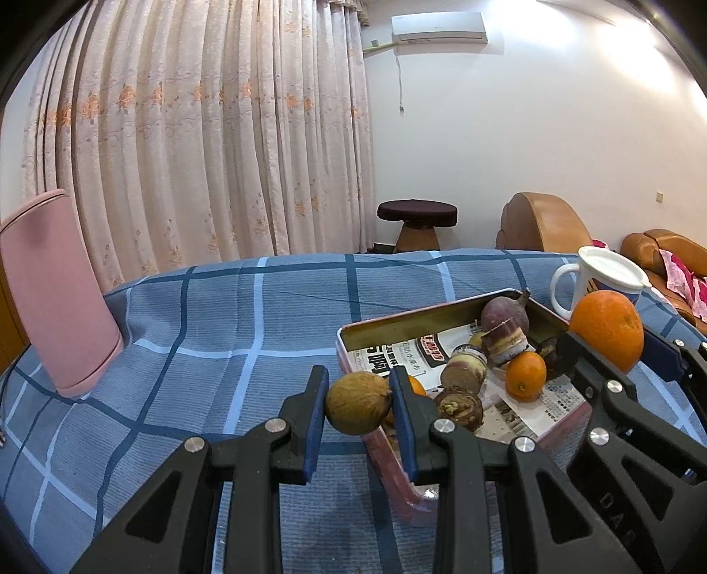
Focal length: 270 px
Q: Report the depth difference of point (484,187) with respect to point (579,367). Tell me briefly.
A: Point (484,187) is farther by 193.6 cm.
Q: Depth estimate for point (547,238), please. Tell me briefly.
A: Its depth is about 91.3 cm.
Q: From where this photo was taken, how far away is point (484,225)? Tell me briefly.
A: It's 218.9 cm away.
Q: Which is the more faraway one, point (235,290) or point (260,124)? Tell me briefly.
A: That would be point (260,124).
